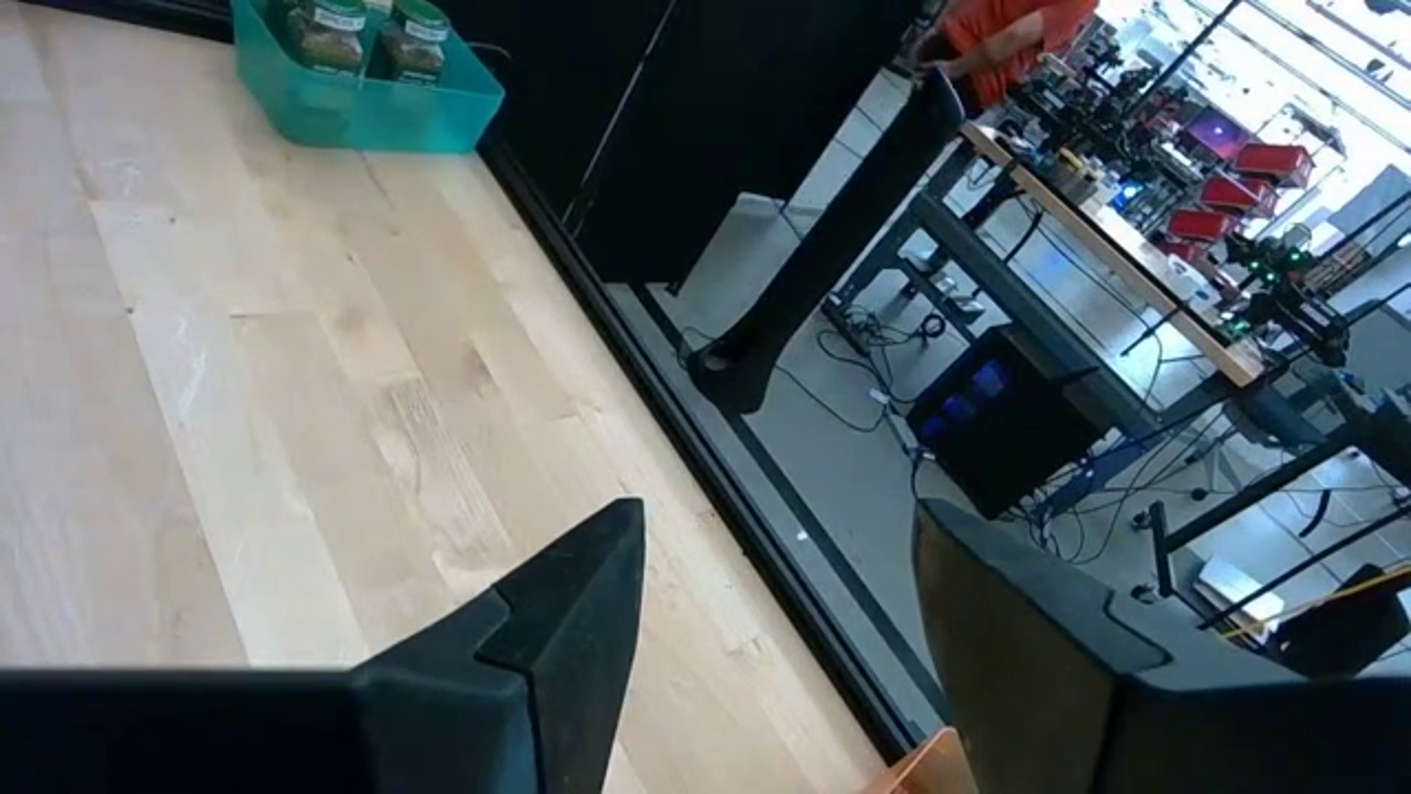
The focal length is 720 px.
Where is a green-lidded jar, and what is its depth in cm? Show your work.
Location: (408, 58)
Opposite edges: (380, 33), (442, 49)
Span in the image = √((442 - 380)² + (49 - 33)²) = 64 px
Real span ≈ 4.8 cm
Depth = focal length · real span / span in the image = 720 · 4.8 / 64 = 54.0 cm
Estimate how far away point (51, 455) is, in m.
0.32
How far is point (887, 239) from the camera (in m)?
2.69
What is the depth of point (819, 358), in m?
2.53
